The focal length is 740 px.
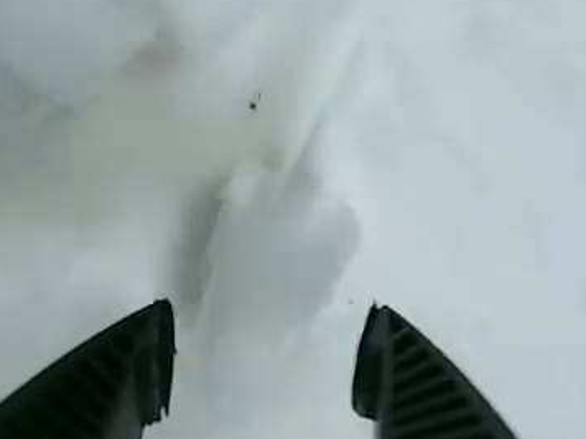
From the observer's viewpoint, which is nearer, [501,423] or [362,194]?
[501,423]

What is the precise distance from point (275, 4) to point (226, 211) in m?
0.04

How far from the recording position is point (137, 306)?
0.15 m

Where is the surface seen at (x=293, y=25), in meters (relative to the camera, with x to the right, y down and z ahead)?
(0.000, -0.033, 0.128)

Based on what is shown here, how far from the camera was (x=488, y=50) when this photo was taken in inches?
5.12

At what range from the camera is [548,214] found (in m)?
0.14

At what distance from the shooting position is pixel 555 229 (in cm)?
14.4

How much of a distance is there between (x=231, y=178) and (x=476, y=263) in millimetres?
50

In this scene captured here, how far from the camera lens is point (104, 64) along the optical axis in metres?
0.13

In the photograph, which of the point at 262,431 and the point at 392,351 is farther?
the point at 262,431

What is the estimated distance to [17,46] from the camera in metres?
0.13

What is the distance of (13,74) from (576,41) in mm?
97

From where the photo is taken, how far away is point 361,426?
0.16 m

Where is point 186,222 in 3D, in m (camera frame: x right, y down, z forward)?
(-0.021, 0.001, 0.143)

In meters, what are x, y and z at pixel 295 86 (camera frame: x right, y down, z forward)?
(0.000, -0.023, 0.132)

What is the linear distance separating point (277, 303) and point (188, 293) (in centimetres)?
1.8

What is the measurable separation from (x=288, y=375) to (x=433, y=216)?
4.6 cm

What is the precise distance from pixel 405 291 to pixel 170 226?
48 millimetres

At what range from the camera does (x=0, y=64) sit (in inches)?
5.11

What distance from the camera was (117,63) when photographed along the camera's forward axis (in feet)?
0.43
